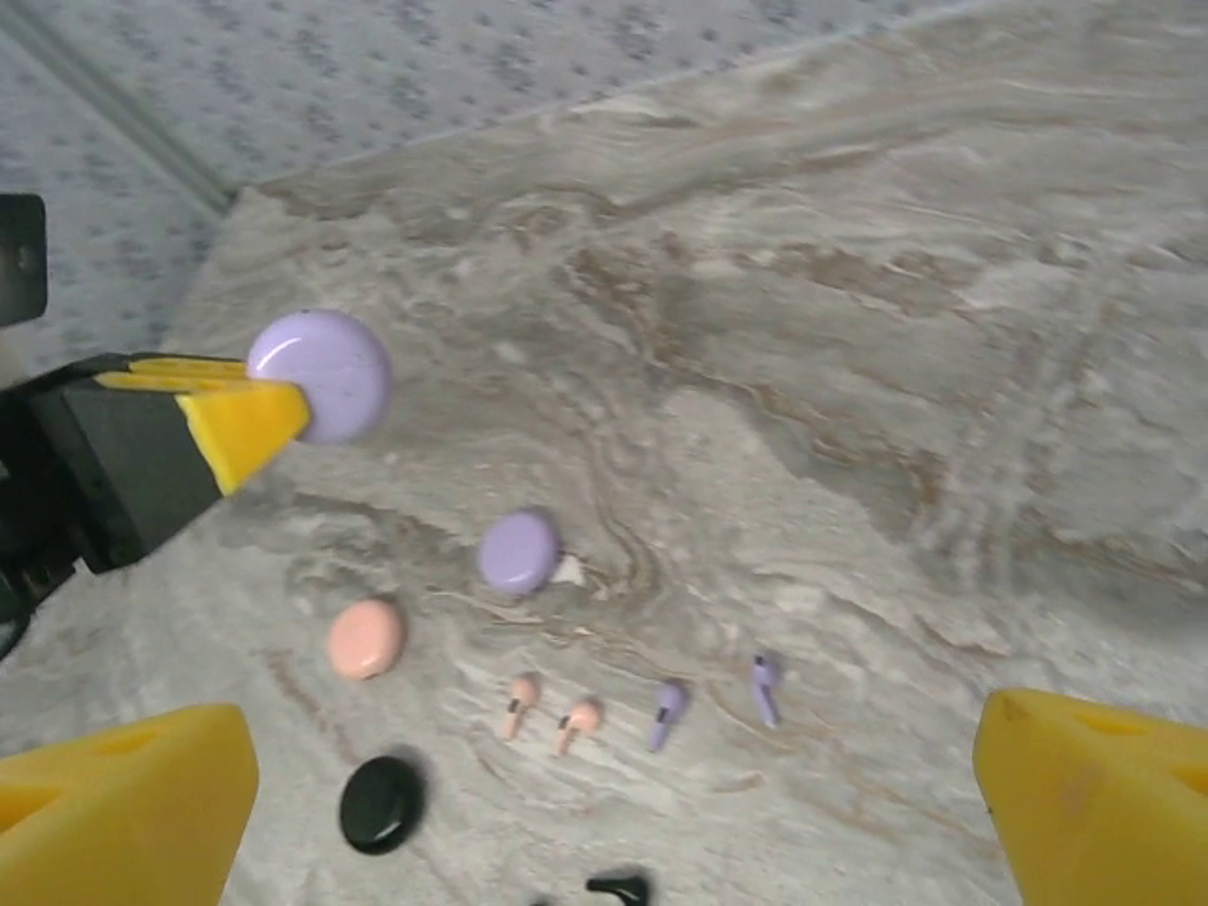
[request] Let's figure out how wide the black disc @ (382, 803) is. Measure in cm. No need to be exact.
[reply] 5 cm
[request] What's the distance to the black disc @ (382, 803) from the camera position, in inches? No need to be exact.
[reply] 15 in
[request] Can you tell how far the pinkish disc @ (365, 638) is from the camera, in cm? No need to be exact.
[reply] 44 cm
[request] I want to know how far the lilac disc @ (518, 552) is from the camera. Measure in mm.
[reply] 426 mm
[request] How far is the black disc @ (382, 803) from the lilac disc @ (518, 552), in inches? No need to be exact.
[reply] 6 in
